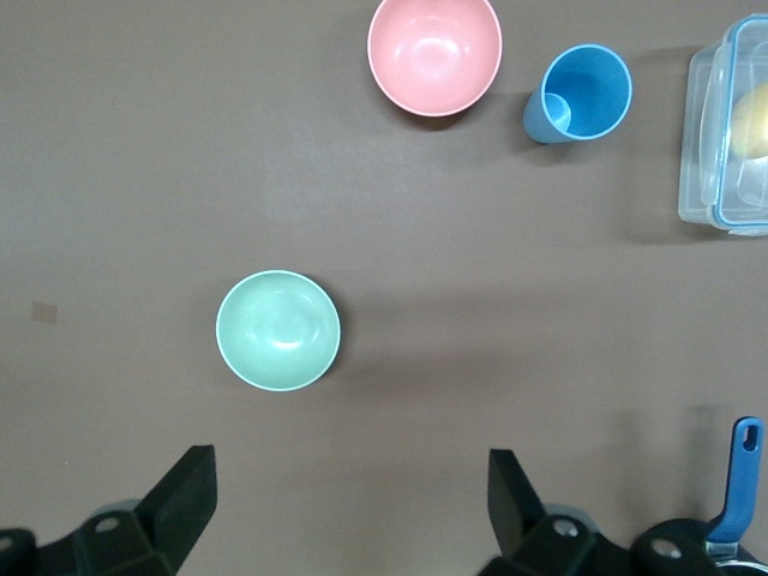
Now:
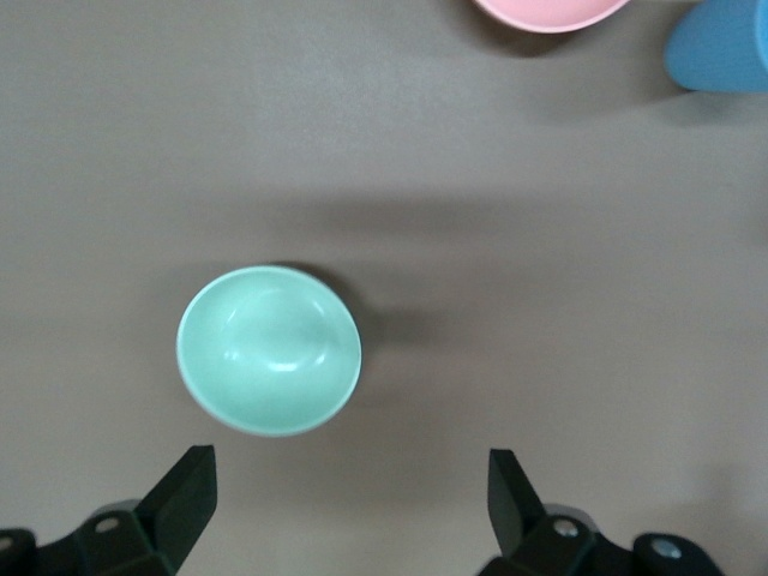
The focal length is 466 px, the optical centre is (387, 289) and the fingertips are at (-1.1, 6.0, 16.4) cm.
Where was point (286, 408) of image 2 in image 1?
[290, 373]
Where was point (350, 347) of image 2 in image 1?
[333, 328]
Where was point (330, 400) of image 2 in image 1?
[320, 363]
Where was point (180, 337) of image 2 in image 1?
[218, 322]
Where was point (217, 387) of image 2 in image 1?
[242, 358]
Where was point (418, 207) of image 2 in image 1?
[375, 231]
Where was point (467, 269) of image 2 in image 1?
[413, 272]
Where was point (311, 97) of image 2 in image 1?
[300, 165]
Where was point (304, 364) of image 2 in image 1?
[301, 342]
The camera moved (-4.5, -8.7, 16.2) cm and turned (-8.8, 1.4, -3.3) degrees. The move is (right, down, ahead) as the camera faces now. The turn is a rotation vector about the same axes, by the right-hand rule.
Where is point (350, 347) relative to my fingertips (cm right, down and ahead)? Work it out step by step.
Match in image 1: (333, 328)
Lens distortion: small
Corrected for the turn = (333, 328) rotated by (8.8, -1.4, 3.3) degrees = (321, 253)
Shift in y = 253 − 347 = -94 px
Pixels from centre = 253 − 289 = -36 px
Depth = (focal length × move down − pixels from centre × move ahead) ÷ shift = (466 × (-8.7) − (-36) × 16.2) ÷ (-94) = (-4054.2 − (-583.2)) ÷ (-94) = -3471 ÷ (-94) = 36.9 cm
Right of the camera = (x − centre x) × depth ÷ focal length = (350 − 387) × 36.9 ÷ 466 = -2.9 cm
Down from the camera = (y − centre y) × depth ÷ focal length = (347 − 289) × 36.9 ÷ 466 = 4.6 cm
Offset = (right, down, depth) − fingertips = (-2.9, 4.6, 36.9) − (-1.1, 6.0, 16.4) = (-1.8, -1.4, 20.5) cm
If I closed now, would that point be between the fingertips? no
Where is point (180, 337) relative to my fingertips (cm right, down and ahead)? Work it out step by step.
Match in image 1: (218, 322)
Lens distortion: small
Corrected for the turn = (218, 322) rotated by (8.8, -1.4, 3.3) degrees = (205, 240)
Shift in y = 240 − 337 = -97 px
Pixels from centre = 240 − 289 = -49 px
Depth = (focal length × move down − pixels from centre × move ahead) ÷ shift = (466 × (-8.7) − (-49) × 16.2) ÷ (-97) = (-4054.2 − (-793.8)) ÷ (-97) = -3260.4 ÷ (-97) = 33.6 cm
Right of the camera = (x − centre x) × depth ÷ focal length = (180 − 387) × 33.6 ÷ 466 = -14.9 cm
Down from the camera = (y − centre y) × depth ÷ focal length = (337 − 289) × 33.6 ÷ 466 = 3.5 cm
Offset = (right, down, depth) − fingertips = (-14.9, 3.5, 33.6) − (-1.1, 6.0, 16.4) = (-13.8, -2.5, 17.2) cm
If I closed now, would that point be between the fingertips? no
